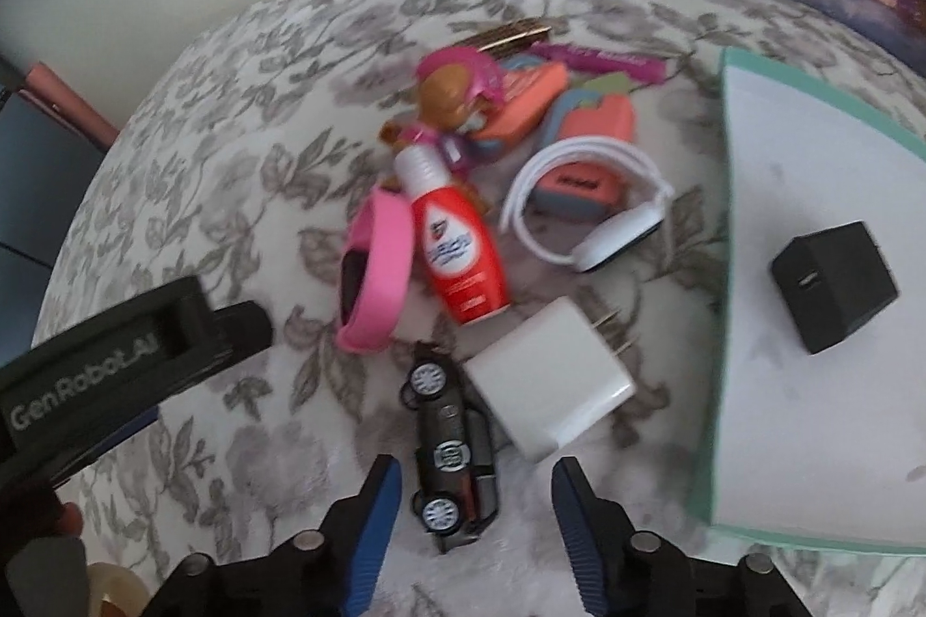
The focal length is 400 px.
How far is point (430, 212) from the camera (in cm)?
14.4
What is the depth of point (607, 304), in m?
0.151
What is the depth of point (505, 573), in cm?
13.9
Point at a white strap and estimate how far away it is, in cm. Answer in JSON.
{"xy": [619, 155], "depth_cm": 12.5}
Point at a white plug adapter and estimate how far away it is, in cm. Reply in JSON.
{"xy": [550, 378], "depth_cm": 12.6}
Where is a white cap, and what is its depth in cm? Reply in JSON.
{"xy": [420, 166], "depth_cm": 14.4}
